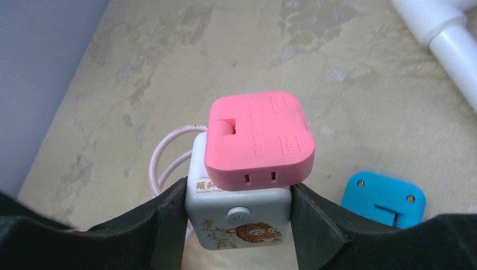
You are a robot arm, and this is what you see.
**Question:** How far is the brighter pink adapter at [260, 142] to the white pipe at [434, 18]? A rough figure will do.
**Answer:** That's roughly 20 centimetres.

**Question:** Could a parallel gripper set to 3 centimetres close around the brighter pink adapter? Write 1 for yes and 0 for no.
**Answer:** 0

**Question:** Pick the farther one: the white pipe at [434, 18] or the plug at [239, 219].
**Answer:** The white pipe is the farther one.

